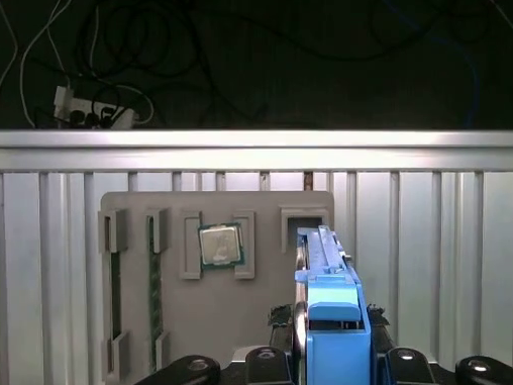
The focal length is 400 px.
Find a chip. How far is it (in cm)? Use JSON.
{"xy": [220, 245], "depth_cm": 34.4}
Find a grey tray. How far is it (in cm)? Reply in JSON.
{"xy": [232, 316], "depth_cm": 35.9}
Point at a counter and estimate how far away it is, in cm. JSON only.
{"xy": [483, 267], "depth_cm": 37.4}
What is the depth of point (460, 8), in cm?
119.8
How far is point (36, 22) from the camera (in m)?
1.174
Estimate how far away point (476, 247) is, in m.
0.373
